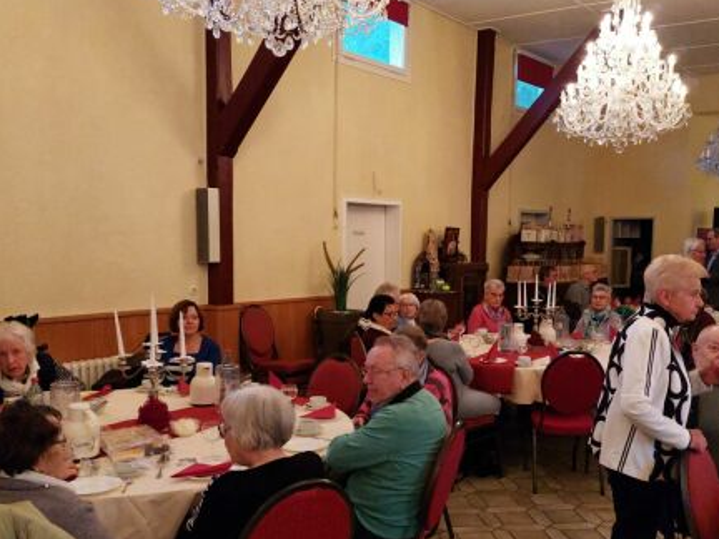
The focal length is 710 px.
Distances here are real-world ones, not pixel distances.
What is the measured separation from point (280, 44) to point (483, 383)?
2576 millimetres

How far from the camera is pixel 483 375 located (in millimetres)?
4879

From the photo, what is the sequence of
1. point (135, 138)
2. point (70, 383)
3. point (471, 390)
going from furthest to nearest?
1. point (135, 138)
2. point (471, 390)
3. point (70, 383)

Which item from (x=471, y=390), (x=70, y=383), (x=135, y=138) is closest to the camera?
(x=70, y=383)

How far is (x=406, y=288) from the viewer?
8402 millimetres

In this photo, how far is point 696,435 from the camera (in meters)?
2.51

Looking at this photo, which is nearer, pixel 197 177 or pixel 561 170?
pixel 197 177

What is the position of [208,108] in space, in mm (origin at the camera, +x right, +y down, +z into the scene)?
(-1255, -1340, 6113)

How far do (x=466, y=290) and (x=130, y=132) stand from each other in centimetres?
455

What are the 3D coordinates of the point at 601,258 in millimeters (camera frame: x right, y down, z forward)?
(3994, -175, 11534)

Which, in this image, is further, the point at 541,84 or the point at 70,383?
the point at 541,84

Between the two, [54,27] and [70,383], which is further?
[54,27]

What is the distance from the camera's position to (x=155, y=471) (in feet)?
8.62

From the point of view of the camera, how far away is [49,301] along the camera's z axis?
5.13 meters

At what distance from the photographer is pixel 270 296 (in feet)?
22.4

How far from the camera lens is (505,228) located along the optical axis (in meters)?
9.97

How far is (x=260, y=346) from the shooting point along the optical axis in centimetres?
640

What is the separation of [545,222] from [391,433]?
8.63 m

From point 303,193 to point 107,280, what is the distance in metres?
2.26

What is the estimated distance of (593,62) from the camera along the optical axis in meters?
5.69

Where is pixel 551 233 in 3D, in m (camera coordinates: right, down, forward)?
(2.69, -0.50, 9.83)

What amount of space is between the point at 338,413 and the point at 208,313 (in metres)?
2.98

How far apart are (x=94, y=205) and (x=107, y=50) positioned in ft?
3.74
